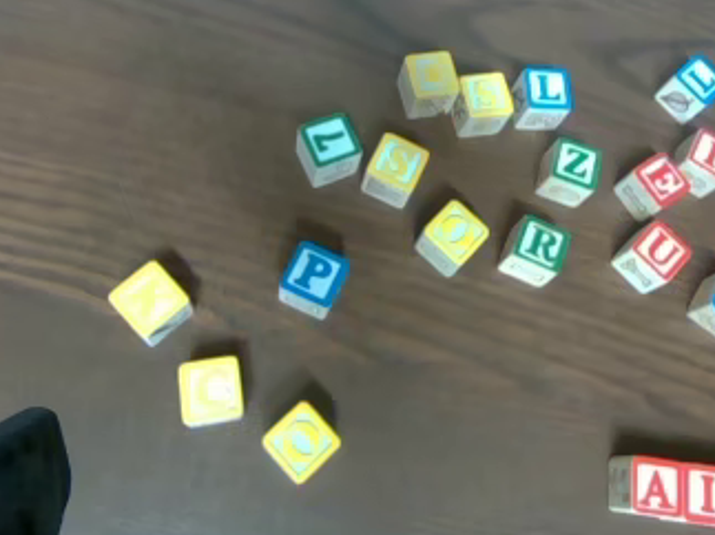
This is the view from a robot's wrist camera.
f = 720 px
<question>The plain yellow cube at 209,376 less wide than 6 cm? Yes or no?</question>
<answer>Yes</answer>
<question>Compute the depth of the plain yellow cube at 209,376 in camera coordinates.</question>
<answer>The depth is 36.4 cm.</answer>
